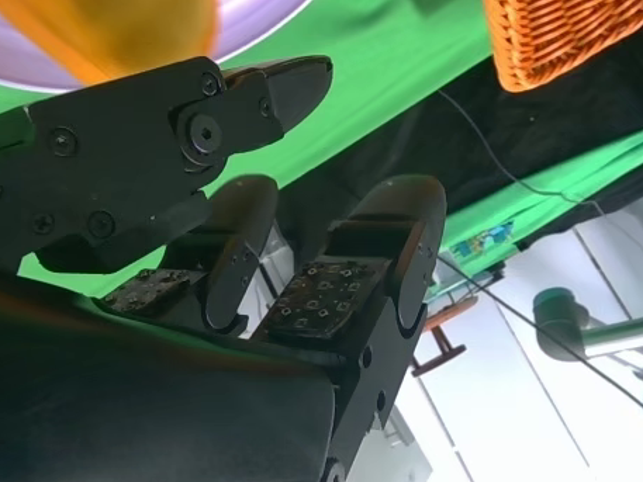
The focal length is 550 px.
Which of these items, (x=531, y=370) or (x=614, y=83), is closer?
(x=614, y=83)

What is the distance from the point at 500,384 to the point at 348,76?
1.69m

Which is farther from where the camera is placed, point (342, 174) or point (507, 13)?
point (342, 174)

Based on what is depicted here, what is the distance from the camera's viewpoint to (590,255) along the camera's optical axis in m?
1.71

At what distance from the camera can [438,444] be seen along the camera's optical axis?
6.180ft

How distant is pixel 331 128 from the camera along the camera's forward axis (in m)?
0.44

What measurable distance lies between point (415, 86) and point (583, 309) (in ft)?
3.85

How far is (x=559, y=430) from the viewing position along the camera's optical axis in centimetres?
177.0

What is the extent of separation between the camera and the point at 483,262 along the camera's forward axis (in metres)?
1.14

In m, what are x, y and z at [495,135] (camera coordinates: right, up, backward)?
(0.259, 0.157, -0.801)

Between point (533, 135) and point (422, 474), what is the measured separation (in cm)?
103.4

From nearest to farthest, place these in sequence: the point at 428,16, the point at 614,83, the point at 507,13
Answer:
the point at 507,13 → the point at 428,16 → the point at 614,83

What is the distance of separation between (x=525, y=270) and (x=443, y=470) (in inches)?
29.19

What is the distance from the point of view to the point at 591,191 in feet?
3.04

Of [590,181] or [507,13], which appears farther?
[590,181]

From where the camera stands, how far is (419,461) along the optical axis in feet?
4.81

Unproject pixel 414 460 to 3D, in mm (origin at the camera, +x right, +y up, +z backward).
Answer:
(246, -580, -1440)

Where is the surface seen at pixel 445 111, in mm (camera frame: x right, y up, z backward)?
(190, 198, -829)

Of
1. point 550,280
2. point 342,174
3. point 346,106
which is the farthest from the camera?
point 550,280

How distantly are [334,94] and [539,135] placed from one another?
496 millimetres

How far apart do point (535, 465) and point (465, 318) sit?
0.53 metres

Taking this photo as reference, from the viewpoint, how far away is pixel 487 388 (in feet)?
6.09

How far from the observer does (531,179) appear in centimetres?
78.5
